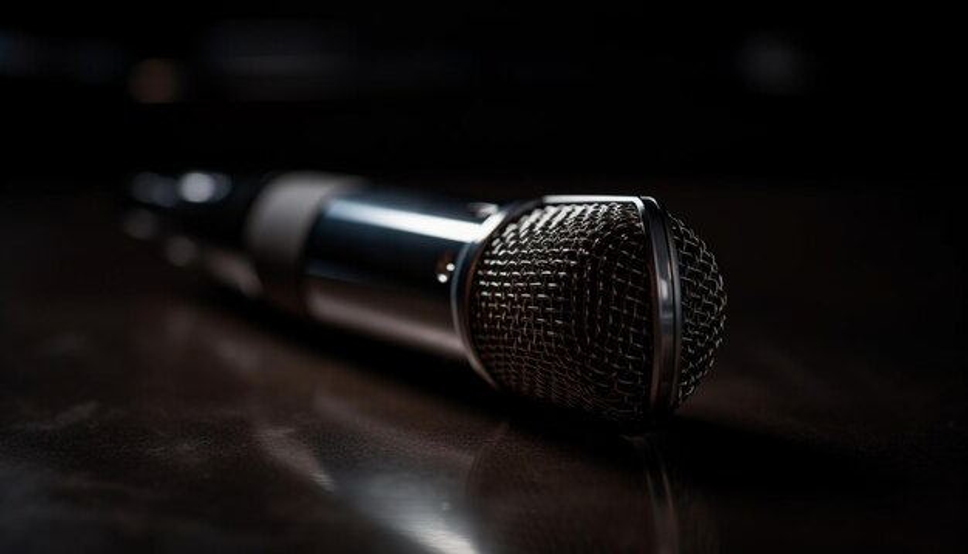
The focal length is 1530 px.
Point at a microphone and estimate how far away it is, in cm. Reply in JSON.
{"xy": [467, 279], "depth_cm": 35.9}
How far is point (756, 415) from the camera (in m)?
0.363
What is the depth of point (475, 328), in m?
0.361
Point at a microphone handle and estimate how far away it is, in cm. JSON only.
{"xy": [323, 246], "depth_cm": 41.4}
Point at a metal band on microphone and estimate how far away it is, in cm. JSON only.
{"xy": [288, 229], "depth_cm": 43.0}
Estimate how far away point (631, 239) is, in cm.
33.2
